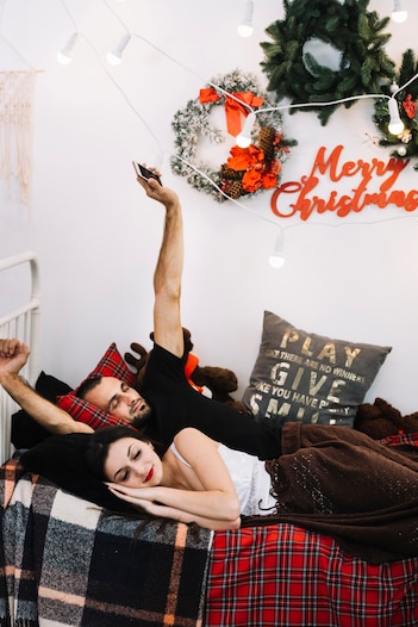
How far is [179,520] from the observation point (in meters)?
1.95

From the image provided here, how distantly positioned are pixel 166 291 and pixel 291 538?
3.09 ft

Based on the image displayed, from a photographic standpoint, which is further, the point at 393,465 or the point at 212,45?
the point at 212,45

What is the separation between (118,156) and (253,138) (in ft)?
1.74

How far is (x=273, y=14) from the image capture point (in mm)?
2655

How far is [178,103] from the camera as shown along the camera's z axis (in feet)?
9.05

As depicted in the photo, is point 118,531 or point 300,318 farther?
point 300,318

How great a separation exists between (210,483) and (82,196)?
4.40ft

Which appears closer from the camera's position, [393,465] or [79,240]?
[393,465]

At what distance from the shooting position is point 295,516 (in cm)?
201

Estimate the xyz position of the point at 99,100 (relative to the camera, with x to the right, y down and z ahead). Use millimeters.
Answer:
(-419, -814, 2807)

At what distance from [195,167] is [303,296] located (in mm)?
623

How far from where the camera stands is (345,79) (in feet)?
8.24

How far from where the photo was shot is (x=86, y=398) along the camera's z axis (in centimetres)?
240

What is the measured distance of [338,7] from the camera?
251 centimetres

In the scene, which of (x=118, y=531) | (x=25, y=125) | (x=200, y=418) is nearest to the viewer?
(x=118, y=531)

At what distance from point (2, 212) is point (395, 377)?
5.38 feet

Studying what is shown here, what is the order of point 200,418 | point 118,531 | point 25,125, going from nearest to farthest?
point 118,531 → point 200,418 → point 25,125

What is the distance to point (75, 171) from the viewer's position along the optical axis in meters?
2.85

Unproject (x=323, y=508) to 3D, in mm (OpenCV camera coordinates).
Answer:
(315, 537, 2041)

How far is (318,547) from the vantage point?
1.87 meters

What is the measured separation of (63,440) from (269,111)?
4.57 feet

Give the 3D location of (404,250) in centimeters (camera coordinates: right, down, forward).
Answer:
(70, -22, 264)
